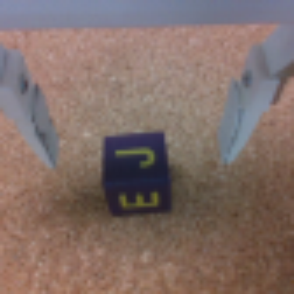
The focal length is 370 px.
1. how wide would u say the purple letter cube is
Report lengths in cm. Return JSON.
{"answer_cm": 3.3}
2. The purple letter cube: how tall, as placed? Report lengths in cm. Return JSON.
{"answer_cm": 3.4}
